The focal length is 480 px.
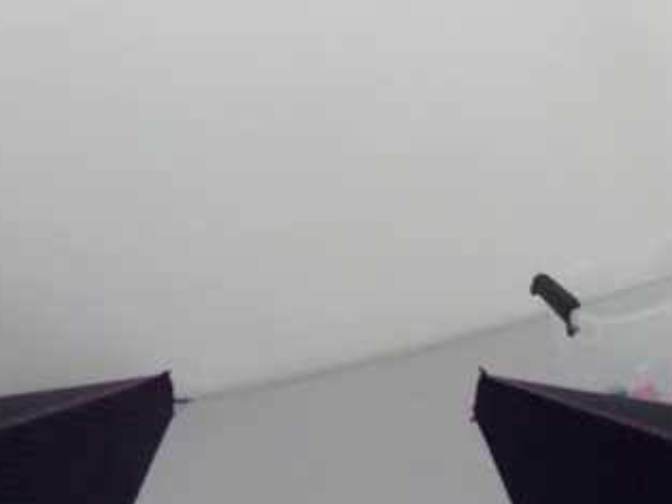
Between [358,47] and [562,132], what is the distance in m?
0.37

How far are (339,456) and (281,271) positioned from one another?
33.1cm

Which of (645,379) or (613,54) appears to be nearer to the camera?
(645,379)

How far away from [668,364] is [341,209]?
0.55m

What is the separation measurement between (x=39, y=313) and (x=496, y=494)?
0.82m

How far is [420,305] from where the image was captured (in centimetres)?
78.6

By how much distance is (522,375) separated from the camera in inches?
23.86

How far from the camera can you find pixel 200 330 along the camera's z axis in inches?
31.11

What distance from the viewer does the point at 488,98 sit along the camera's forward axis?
2.398 ft

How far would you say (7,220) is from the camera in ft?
2.48

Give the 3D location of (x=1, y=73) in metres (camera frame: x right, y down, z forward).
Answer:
(-0.632, -0.345, 0.709)

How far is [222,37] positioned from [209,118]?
5.38 inches

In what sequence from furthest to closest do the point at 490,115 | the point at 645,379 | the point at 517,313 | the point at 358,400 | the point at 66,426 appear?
the point at 517,313 → the point at 490,115 → the point at 358,400 → the point at 645,379 → the point at 66,426

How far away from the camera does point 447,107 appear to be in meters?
0.73

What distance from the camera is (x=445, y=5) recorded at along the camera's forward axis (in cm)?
70.5

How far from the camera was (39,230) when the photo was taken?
0.76 m

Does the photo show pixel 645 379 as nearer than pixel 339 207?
Yes

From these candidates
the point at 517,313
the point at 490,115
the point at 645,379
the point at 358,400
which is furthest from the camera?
the point at 517,313

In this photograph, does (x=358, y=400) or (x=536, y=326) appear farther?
(x=536, y=326)

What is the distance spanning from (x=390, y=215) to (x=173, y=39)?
1.519ft

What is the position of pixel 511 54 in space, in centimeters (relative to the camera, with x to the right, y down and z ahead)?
(29.3, -32.9, 71.8)

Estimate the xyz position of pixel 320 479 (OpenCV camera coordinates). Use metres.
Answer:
(-0.017, 0.254, 0.497)

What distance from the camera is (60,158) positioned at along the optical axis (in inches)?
29.10
